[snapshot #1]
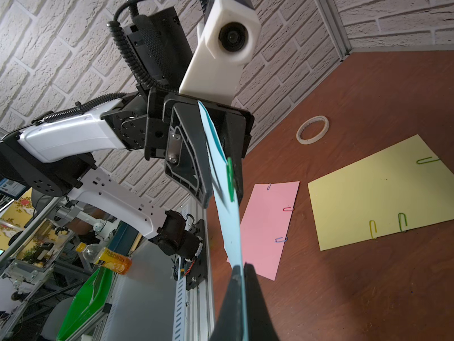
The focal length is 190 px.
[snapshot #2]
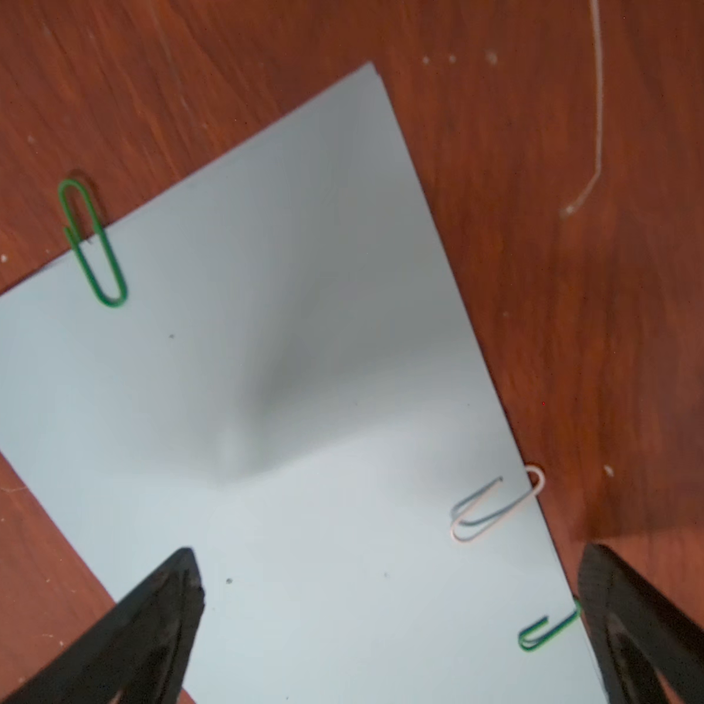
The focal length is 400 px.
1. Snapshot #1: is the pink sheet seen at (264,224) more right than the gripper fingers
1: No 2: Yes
2
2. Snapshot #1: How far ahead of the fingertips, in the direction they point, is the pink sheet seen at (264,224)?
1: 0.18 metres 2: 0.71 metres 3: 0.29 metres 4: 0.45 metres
3
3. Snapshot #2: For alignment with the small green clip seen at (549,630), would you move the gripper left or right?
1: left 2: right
2
